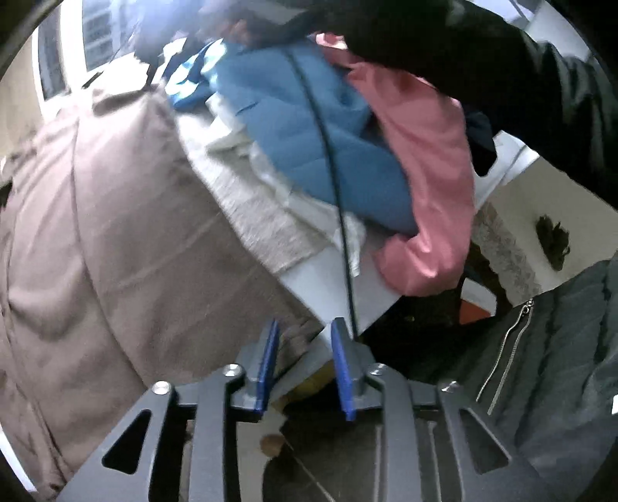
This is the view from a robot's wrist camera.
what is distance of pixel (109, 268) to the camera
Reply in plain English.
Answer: Depth: 14.3 centimeters.
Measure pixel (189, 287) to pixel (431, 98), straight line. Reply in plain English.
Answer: Straight line: 23.8 centimeters.
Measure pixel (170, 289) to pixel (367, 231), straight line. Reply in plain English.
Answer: ~16.7 centimeters
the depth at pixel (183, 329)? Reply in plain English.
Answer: The camera is 14.4 centimeters from pixel (183, 329).
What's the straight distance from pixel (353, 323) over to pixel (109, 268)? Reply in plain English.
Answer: Approximately 20.3 centimeters.
